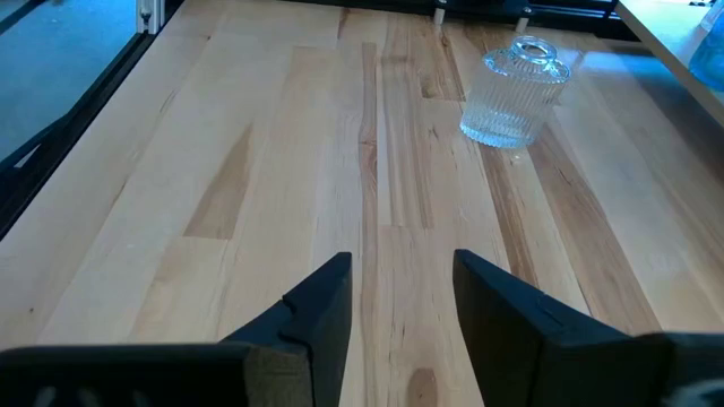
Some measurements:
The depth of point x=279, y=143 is 11.6 inches.
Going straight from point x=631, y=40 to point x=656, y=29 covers 3.4 inches.
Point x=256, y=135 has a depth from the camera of 11.7 inches.
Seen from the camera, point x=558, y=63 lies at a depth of 10.9 inches.
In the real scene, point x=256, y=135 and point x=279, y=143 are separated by 0.8 inches, point to point.
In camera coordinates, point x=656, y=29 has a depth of 15.7 inches.
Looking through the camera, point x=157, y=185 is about 10.1 inches away.
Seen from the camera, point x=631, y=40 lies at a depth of 18.8 inches.
